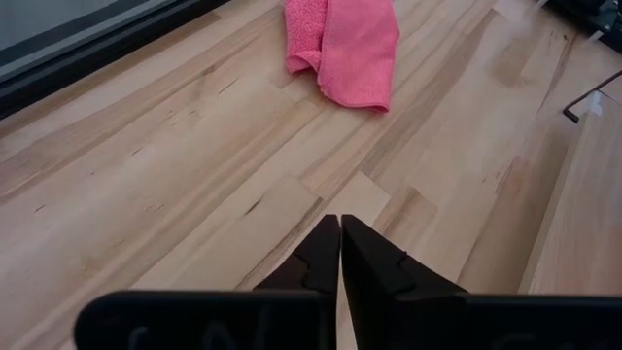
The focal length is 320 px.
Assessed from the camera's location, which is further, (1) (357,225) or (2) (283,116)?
(2) (283,116)

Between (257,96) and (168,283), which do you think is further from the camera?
(257,96)

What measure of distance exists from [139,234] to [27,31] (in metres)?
0.219

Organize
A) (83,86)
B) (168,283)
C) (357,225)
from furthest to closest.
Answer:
(83,86) > (168,283) > (357,225)

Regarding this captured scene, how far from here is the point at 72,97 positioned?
0.928ft

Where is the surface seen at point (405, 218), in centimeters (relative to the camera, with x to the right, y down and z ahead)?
(9.1, 4.0, 31.0)

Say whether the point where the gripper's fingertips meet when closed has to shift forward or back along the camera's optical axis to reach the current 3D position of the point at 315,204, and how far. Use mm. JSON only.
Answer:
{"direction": "forward", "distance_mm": 184}

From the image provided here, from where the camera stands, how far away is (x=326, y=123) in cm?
33.7

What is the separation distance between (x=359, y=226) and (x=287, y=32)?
1.146ft

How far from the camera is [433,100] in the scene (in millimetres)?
392

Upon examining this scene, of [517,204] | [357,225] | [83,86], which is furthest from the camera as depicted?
[517,204]

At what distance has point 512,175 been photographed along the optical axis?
1.211 ft

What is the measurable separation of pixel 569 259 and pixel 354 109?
24.8 cm

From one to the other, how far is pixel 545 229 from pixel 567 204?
4.2 cm

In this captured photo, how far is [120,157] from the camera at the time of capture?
27.0cm

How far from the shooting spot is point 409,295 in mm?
56

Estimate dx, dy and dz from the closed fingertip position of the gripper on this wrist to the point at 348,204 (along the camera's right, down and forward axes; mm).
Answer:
(24, 6, 192)

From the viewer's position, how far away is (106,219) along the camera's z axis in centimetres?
24.6

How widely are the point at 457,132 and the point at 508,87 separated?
0.464ft

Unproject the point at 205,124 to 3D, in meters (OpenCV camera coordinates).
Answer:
(-0.104, -0.051, 0.303)

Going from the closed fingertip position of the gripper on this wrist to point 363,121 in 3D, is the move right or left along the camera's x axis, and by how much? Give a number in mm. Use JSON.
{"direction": "right", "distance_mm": 46}

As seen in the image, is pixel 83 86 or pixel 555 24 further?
pixel 555 24

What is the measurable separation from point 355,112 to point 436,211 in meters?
0.138

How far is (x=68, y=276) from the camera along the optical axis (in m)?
0.224

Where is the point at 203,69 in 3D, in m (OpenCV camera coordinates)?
(-0.115, -0.114, 0.330)

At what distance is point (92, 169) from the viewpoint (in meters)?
0.260

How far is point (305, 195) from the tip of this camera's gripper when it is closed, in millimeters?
187
